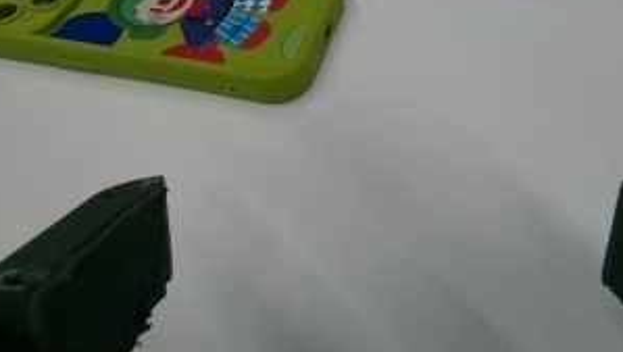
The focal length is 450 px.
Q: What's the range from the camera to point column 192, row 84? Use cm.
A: 17.7 centimeters from the camera.
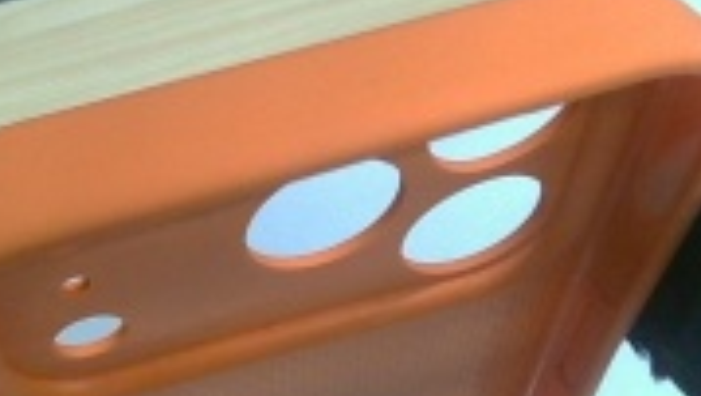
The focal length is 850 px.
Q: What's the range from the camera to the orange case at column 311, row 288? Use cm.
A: 8.4 centimeters from the camera.
